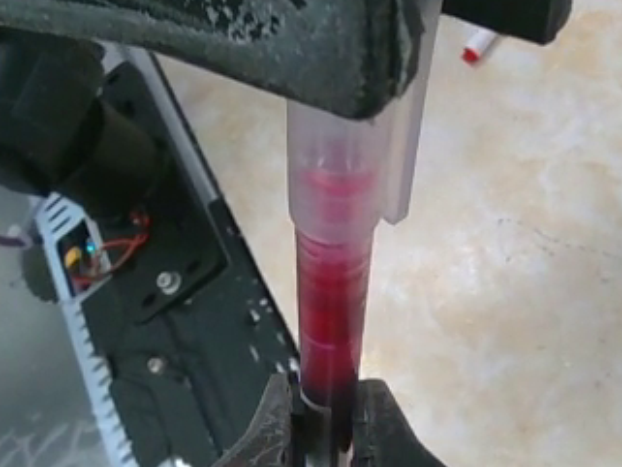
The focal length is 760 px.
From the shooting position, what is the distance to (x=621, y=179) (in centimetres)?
35.6

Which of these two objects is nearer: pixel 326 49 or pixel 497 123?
pixel 326 49

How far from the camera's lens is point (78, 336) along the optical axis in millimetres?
485

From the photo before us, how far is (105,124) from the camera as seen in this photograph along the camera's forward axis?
1.485ft

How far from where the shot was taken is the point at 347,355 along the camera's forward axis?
0.382 ft

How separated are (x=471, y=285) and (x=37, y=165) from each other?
0.23 m

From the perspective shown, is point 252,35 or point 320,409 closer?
point 252,35

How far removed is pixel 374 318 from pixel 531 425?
99mm

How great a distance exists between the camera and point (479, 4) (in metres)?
0.08

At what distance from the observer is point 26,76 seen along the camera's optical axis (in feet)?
1.29

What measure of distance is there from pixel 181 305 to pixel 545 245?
21.5 centimetres

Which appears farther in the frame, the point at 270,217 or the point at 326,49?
the point at 270,217

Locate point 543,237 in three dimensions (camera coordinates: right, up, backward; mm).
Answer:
(113, -2, -364)

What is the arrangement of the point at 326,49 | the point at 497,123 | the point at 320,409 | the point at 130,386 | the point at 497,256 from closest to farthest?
the point at 326,49, the point at 320,409, the point at 497,256, the point at 497,123, the point at 130,386

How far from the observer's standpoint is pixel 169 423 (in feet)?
1.39

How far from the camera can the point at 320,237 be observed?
0.10m

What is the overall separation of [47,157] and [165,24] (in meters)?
0.36

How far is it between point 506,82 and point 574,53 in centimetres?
3.7

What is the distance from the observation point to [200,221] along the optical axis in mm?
467

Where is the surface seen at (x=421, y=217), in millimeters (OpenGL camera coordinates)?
(59, 8, -403)

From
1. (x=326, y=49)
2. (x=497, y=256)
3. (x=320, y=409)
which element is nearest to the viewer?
(x=326, y=49)

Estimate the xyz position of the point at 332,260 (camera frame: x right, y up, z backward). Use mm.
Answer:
(3, -4, -100)

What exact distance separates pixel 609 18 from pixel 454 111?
0.303 ft
